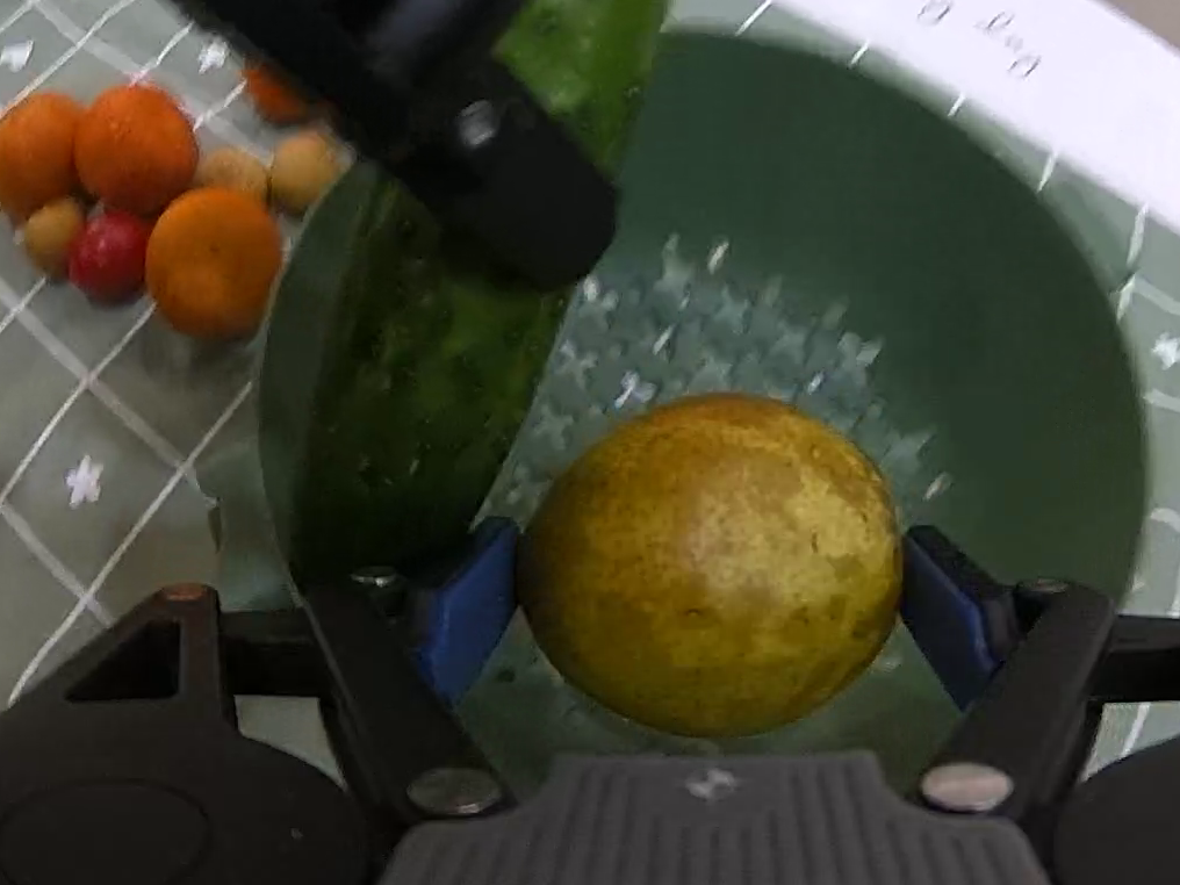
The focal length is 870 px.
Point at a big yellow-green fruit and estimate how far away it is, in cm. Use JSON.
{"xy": [710, 568], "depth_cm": 11.2}
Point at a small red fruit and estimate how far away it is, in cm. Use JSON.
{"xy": [109, 249], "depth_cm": 21.7}
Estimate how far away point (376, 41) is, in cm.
4.3
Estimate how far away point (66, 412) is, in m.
0.21
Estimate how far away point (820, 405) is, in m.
0.26
